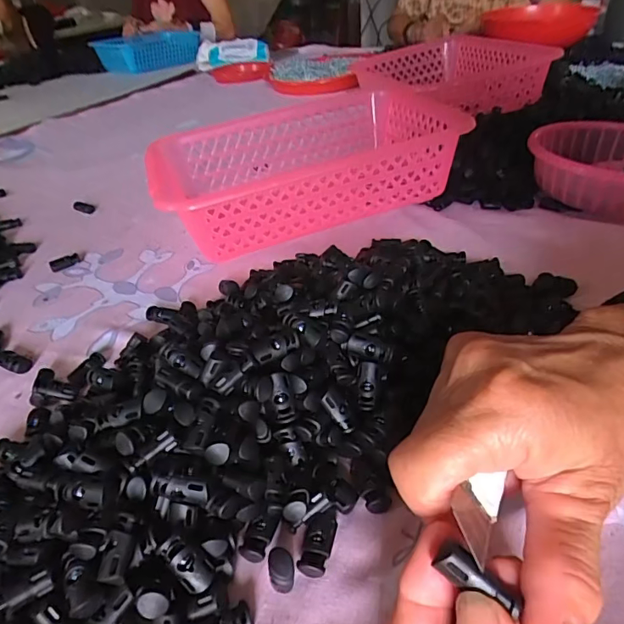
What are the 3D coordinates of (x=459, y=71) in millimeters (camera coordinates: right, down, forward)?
(244, -396, 783)

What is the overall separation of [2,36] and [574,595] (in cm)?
233.7

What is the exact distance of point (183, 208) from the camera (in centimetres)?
39.0

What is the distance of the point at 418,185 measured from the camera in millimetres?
463

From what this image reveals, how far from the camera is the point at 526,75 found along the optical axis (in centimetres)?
61.1

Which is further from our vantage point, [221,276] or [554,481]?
[221,276]

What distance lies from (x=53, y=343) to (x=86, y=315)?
37 mm

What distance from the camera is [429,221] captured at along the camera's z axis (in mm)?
472

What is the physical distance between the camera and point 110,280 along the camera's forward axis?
1.446 feet

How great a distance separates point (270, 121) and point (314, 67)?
462mm

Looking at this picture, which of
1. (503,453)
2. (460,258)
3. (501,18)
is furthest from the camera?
(501,18)

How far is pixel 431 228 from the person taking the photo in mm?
457

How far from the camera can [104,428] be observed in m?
0.248

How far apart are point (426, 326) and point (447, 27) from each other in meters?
1.160

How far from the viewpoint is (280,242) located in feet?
1.492

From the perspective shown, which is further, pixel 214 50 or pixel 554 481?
pixel 214 50

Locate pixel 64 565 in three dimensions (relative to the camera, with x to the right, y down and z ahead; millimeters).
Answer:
(-107, 110, 206)

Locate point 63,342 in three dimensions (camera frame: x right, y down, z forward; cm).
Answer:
(-19.4, 2.3, 37.1)

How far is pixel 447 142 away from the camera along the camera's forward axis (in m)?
0.439

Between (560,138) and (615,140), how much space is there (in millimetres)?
63

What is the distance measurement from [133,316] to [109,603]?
0.234 m

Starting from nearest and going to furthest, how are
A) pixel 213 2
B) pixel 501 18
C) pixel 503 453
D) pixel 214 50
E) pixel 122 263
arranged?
pixel 503 453
pixel 122 263
pixel 501 18
pixel 214 50
pixel 213 2

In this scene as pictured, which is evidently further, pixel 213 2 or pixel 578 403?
pixel 213 2
